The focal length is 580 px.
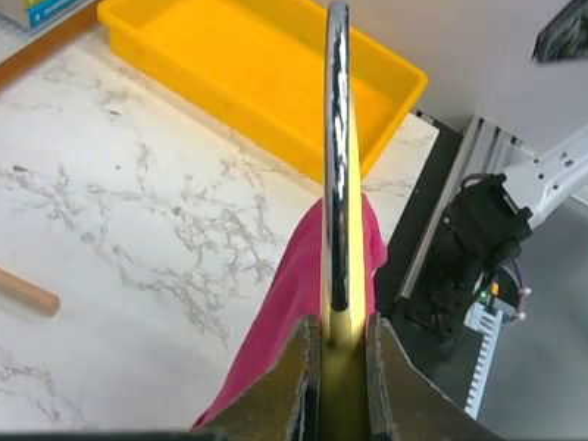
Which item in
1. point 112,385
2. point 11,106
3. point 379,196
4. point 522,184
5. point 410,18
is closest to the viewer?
point 112,385

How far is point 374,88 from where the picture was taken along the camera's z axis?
86.0 centimetres

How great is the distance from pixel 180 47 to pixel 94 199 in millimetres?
272

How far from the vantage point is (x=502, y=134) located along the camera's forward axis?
890mm

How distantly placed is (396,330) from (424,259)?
4.13 inches

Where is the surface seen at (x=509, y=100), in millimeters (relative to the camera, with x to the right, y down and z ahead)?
(325, -181, 852)

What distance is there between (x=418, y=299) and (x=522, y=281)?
0.532 feet

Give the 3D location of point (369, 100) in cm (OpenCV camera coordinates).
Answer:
(11.2, -17.4, 84.5)

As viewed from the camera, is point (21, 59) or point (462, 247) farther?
point (21, 59)

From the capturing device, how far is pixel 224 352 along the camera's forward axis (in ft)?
1.886

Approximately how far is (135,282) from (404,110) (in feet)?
1.342

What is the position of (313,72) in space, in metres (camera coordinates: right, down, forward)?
(0.030, -0.213, 0.849)

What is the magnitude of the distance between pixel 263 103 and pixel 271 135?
87 mm

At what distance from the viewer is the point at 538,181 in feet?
1.857

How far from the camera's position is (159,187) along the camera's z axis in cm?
66.6

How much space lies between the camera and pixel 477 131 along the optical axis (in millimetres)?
879

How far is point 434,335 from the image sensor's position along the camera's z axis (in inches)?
25.21

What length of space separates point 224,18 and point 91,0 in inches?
6.93

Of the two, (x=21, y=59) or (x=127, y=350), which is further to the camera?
(x=21, y=59)

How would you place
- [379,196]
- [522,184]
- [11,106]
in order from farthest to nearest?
1. [379,196]
2. [11,106]
3. [522,184]

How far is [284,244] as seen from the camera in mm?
666

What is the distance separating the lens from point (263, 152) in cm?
73.9

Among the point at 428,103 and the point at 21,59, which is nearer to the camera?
the point at 21,59
